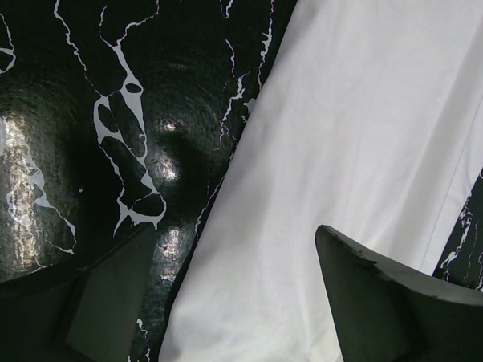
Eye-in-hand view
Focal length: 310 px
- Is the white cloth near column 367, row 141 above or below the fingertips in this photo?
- above
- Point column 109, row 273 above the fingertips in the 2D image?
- no
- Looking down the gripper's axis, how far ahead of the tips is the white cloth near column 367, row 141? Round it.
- 3 inches
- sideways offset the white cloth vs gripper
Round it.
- right 4 inches
